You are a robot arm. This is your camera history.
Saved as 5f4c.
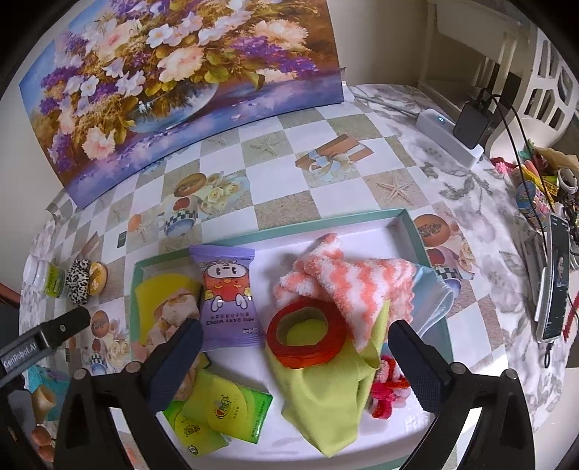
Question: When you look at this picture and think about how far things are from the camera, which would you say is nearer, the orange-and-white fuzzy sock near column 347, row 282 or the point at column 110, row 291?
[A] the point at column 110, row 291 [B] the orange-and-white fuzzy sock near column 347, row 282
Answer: B

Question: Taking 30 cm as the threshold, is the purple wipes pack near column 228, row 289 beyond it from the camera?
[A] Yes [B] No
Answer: B

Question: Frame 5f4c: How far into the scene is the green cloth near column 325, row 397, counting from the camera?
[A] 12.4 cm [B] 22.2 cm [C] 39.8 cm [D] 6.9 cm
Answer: A

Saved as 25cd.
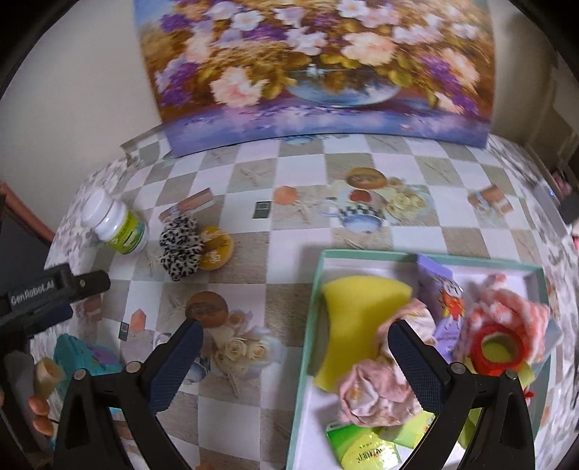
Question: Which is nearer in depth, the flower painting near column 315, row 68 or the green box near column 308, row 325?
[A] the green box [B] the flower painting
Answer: A

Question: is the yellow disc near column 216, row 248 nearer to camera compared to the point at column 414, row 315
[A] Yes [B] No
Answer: B

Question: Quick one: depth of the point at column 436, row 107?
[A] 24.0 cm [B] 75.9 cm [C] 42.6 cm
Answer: A

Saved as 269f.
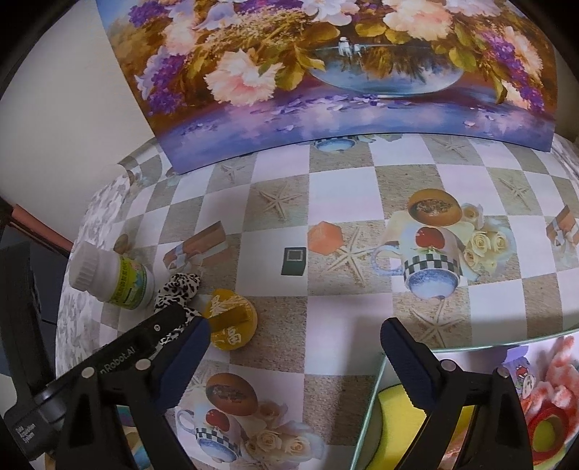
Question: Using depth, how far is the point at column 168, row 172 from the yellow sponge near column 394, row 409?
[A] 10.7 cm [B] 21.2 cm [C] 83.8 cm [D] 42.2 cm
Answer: D

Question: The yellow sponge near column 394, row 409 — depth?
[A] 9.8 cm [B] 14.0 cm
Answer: A

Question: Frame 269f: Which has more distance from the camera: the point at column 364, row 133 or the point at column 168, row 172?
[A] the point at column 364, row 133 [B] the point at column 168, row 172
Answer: B

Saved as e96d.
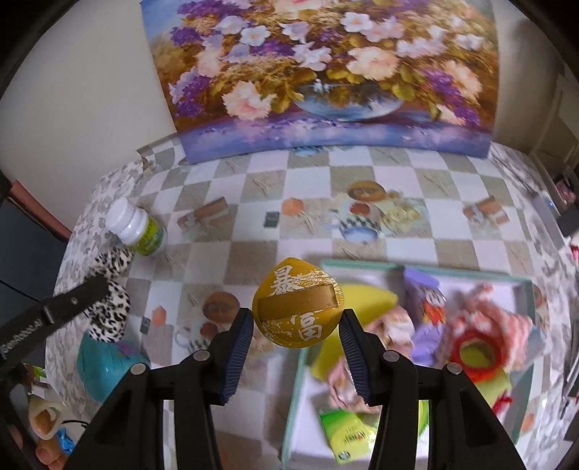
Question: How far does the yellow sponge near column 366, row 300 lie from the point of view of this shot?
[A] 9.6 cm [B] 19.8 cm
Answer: B

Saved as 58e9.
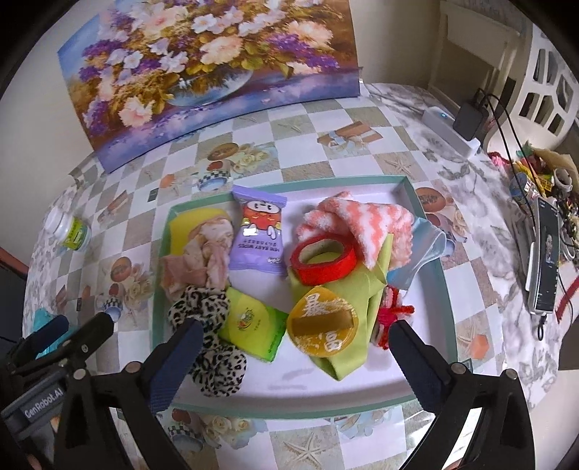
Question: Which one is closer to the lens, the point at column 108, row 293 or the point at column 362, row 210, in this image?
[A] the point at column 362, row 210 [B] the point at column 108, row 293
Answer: A

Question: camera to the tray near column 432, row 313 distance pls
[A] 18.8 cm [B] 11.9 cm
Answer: A

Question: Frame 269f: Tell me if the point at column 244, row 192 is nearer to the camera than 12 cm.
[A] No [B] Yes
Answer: A

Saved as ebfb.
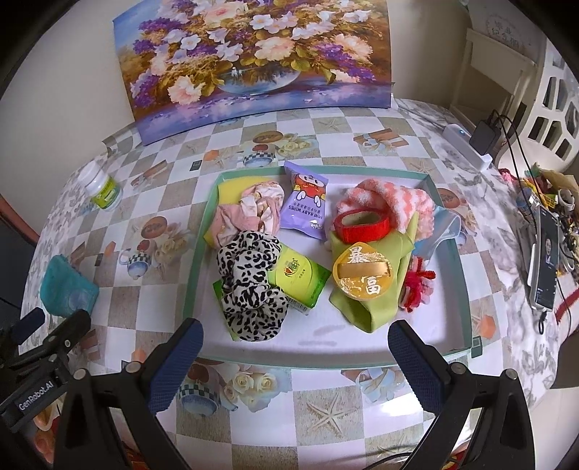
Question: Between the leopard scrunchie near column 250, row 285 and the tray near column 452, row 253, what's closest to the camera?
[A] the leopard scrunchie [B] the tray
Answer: A

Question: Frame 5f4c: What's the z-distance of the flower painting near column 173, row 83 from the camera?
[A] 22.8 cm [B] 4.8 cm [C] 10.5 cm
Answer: A

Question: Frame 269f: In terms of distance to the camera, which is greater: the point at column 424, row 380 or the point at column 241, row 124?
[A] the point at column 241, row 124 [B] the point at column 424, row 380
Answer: A

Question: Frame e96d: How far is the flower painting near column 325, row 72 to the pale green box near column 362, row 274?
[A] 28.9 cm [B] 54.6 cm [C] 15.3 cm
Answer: A

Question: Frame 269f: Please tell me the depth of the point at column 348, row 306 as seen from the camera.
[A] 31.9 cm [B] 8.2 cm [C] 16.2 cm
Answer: C

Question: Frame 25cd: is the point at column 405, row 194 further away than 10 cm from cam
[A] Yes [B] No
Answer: A

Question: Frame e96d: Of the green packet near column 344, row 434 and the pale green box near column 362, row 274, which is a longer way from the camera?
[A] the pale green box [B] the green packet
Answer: A

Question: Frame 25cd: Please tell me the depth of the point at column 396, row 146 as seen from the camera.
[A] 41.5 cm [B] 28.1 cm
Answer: B

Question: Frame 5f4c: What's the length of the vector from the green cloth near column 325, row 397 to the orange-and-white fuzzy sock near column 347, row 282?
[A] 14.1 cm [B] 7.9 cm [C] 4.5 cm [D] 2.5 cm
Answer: B

